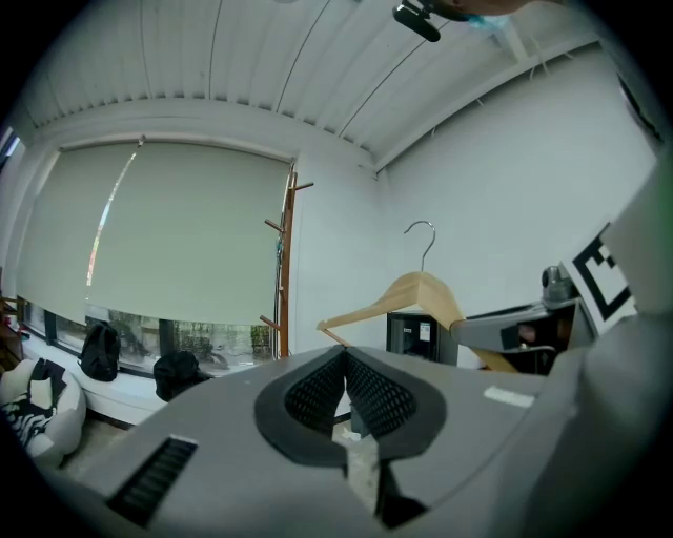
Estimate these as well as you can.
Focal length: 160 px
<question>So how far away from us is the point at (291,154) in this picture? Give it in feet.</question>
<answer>4.6 feet</answer>
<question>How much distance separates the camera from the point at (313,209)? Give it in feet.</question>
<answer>4.4 feet</answer>
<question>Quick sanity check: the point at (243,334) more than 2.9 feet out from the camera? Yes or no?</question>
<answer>Yes</answer>
